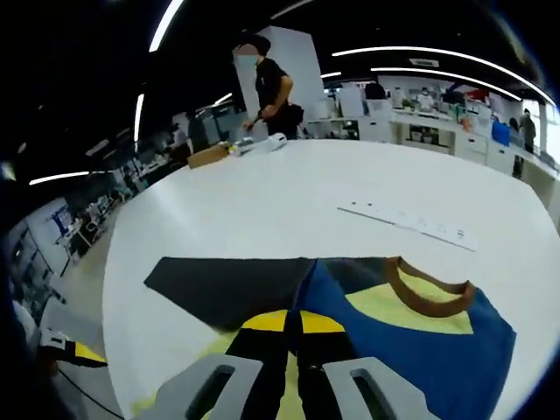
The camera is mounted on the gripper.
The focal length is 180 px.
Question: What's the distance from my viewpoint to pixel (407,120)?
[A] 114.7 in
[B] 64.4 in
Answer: B

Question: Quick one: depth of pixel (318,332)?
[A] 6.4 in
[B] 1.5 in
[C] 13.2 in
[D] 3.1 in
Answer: D

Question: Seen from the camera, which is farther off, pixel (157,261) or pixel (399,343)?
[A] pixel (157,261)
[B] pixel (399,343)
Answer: A

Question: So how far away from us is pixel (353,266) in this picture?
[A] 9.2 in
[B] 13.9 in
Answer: A

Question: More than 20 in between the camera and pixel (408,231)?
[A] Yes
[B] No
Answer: B

